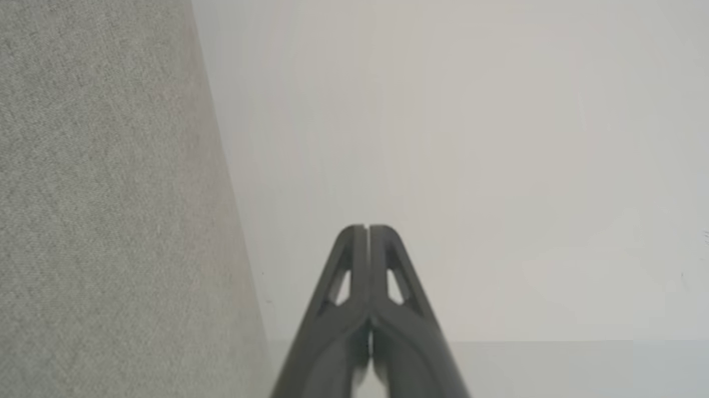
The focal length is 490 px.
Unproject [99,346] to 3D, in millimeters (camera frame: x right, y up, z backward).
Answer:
(-113, -65, -227)

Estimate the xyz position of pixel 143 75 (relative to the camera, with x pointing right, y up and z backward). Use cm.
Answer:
(-11.4, 6.7, -26.4)

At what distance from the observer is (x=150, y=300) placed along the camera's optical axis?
10.66 inches

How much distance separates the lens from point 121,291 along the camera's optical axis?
0.798 ft

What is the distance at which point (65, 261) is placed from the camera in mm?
203

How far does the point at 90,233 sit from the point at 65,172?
0.100ft

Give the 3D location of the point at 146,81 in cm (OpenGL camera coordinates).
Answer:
(-11.3, 6.4, -26.7)

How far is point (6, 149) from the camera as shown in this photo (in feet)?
0.57

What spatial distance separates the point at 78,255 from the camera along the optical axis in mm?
211

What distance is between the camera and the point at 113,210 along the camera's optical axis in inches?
9.26

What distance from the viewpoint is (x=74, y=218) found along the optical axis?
0.683 feet

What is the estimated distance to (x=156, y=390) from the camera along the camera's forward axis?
0.907ft

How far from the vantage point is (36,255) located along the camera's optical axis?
188mm
